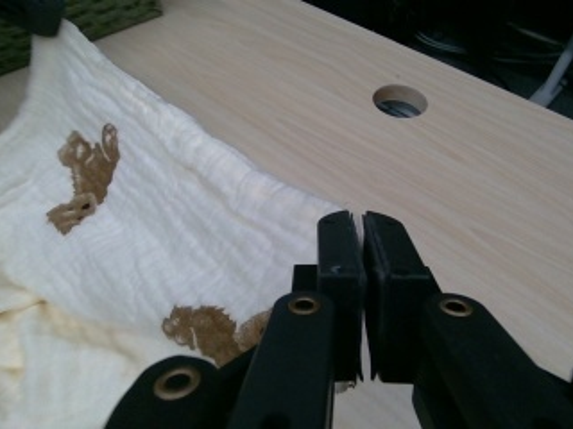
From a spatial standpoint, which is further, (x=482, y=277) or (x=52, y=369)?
(x=482, y=277)

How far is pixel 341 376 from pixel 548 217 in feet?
0.848

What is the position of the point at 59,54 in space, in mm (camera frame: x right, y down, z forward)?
(-145, -103, 261)

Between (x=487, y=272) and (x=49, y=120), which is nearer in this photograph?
(x=487, y=272)

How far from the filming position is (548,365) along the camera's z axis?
0.661 feet

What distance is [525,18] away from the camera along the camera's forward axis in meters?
1.524

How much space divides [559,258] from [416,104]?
0.614ft

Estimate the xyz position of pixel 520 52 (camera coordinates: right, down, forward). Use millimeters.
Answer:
(953, -662, 1503)

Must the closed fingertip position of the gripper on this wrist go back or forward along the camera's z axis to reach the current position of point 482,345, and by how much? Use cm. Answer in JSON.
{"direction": "back", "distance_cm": 5.5}

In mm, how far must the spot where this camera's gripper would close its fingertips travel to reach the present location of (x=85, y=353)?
169

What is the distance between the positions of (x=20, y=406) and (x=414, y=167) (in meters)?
0.281

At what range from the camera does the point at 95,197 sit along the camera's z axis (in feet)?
0.790

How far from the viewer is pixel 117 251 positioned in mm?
221

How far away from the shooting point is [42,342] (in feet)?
0.698

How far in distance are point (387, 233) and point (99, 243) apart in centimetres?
18.8

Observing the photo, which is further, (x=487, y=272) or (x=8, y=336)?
(x=487, y=272)

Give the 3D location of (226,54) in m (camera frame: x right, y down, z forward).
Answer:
(-0.059, -0.161, 0.396)

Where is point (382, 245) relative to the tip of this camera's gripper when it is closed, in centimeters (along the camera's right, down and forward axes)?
(0.3, 0.0, -2.7)

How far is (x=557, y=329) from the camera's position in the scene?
21.3 cm

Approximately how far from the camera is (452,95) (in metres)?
0.352

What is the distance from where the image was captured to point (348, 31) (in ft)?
1.388

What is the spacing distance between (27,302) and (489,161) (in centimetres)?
32.6

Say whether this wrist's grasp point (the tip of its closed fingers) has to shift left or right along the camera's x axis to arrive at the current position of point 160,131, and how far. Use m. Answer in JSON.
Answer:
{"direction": "left", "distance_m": 0.086}

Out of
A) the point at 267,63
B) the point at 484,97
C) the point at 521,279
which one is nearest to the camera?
the point at 521,279

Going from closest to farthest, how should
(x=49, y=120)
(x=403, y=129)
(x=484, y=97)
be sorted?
(x=49, y=120), (x=403, y=129), (x=484, y=97)

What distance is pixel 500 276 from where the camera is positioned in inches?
9.30

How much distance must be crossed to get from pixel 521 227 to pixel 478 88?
6.56 inches
